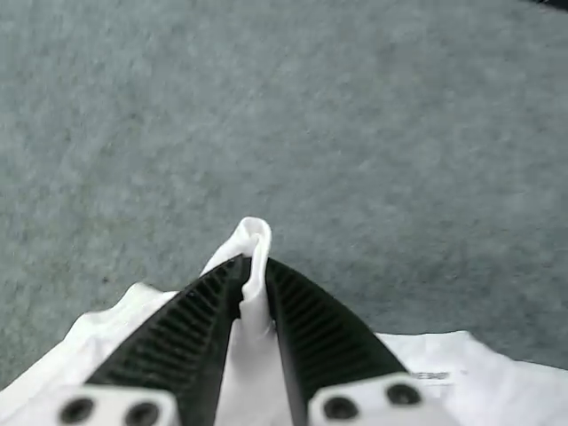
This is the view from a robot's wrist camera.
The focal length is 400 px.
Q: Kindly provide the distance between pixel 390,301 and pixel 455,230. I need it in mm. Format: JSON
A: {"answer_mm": 58}
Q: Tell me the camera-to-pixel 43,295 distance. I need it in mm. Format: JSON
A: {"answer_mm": 270}
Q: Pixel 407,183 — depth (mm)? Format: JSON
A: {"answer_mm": 252}
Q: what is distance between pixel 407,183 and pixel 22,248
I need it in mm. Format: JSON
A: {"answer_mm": 263}
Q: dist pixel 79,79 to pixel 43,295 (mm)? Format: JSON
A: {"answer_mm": 157}
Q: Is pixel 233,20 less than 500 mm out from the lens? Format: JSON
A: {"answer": true}
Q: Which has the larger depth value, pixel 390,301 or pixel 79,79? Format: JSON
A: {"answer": "pixel 79,79"}
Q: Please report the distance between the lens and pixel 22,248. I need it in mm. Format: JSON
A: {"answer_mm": 280}
